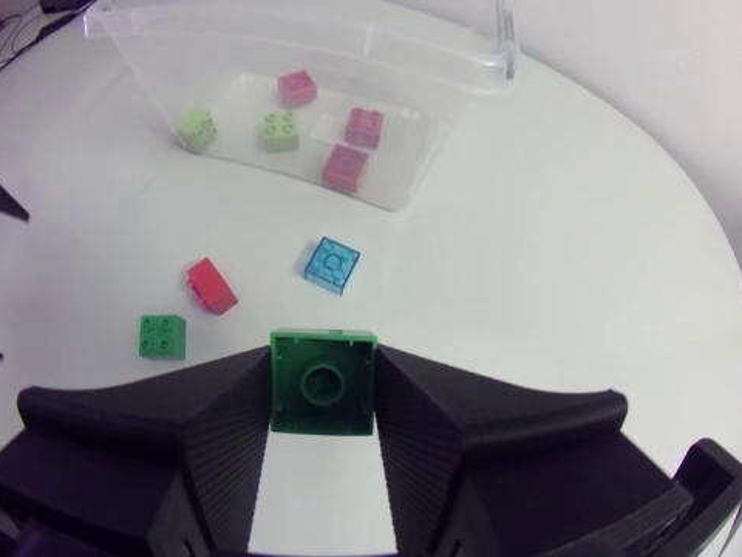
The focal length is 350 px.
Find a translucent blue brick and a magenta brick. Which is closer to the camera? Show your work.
Translucent blue brick: pixel (333, 262), depth ≈ 25.8 cm
Magenta brick: pixel (364, 129), depth ≈ 21.1 cm
Depths: 21.1 < 25.8
Answer: magenta brick
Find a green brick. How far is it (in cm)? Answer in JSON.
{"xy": [322, 358], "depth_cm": 9.8}
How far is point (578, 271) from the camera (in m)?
0.28
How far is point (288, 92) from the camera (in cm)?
20.0
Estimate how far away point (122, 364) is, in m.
0.24
